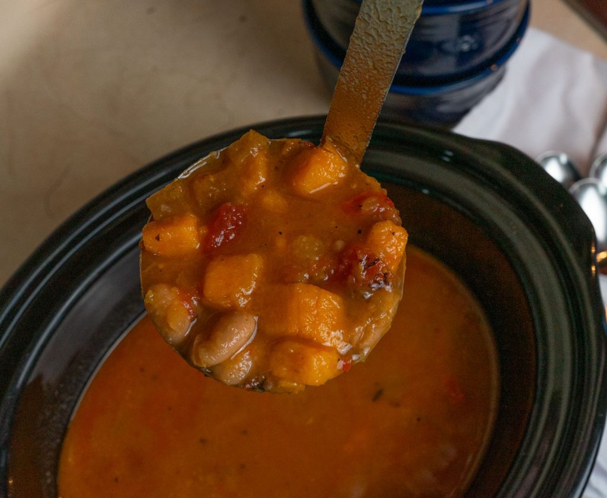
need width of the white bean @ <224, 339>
12 mm
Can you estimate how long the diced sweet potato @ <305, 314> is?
27 mm
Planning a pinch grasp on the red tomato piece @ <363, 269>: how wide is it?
15 mm
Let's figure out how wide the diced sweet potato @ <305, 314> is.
18 mm
